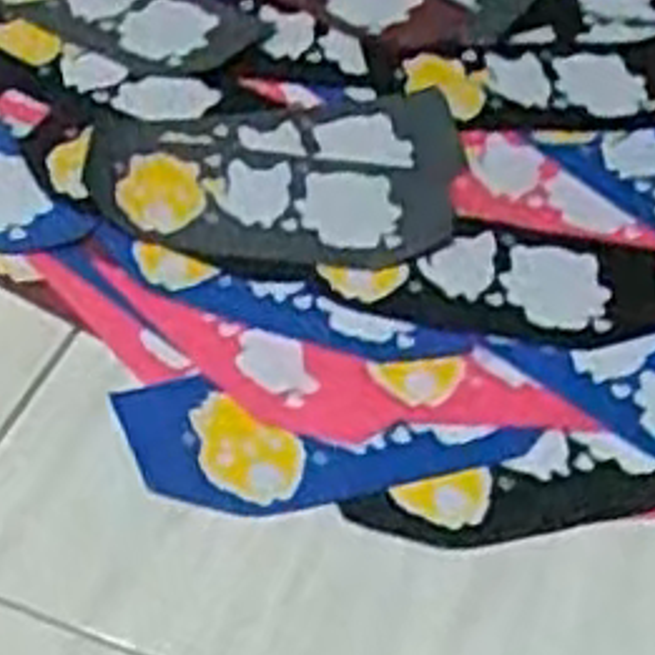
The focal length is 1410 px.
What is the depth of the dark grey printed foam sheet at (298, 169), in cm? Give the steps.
Edges: (92, 200), (464, 169)
True span ≈ 22.7 cm
Apparent span = √((464 − 92)² + (200 − 169)²) = 373 px
Depth = focal length × true span ÷ apparent span = 1410 × 22.7 ÷ 373 = 85.8 cm
